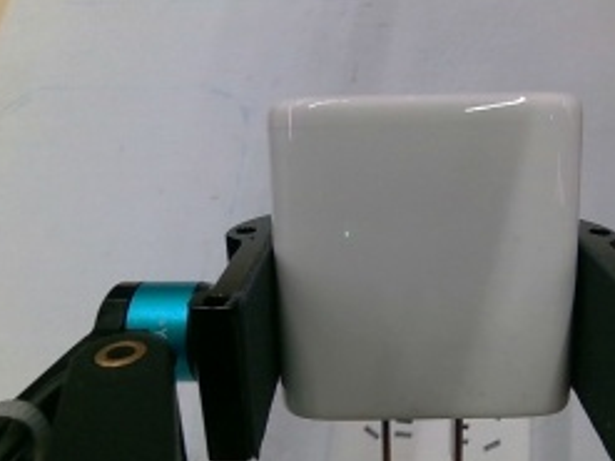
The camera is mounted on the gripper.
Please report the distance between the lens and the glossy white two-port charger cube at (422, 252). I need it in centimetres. ~8.5 cm
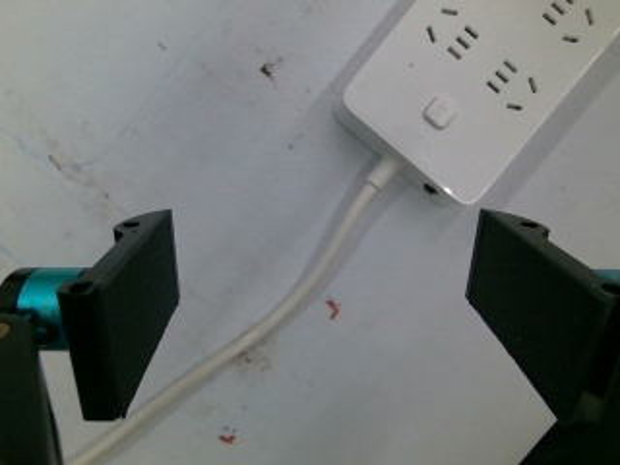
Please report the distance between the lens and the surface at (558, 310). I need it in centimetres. ~8.0 cm
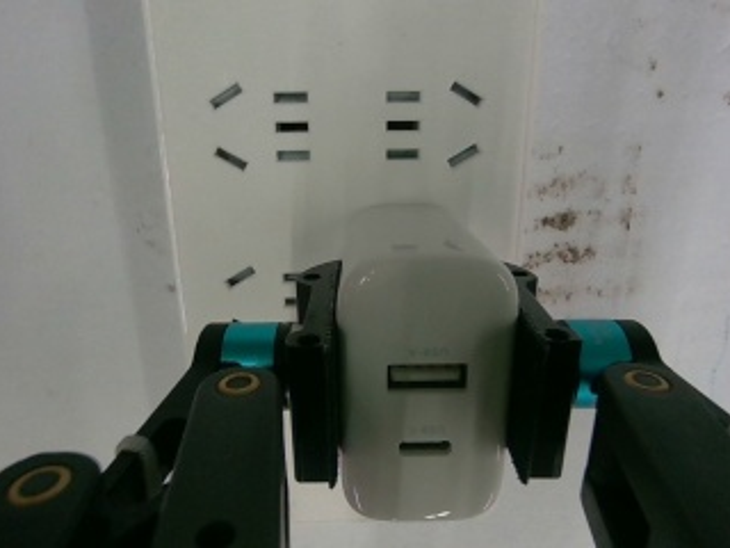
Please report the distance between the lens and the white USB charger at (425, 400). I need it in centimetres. ~8.4 cm
